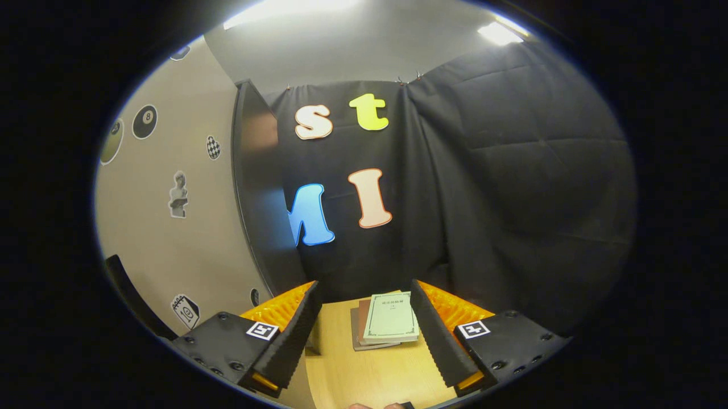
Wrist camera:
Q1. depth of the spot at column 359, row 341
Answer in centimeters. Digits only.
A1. 45.2

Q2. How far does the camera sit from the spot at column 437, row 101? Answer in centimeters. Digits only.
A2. 75.9

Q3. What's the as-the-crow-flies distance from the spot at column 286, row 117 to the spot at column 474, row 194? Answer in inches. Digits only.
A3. 39.5

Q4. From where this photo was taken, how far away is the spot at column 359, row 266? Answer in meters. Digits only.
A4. 0.847

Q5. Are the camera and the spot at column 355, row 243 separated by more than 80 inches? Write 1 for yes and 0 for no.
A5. 0

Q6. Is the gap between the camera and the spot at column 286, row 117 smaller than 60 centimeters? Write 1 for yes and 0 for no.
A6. 0

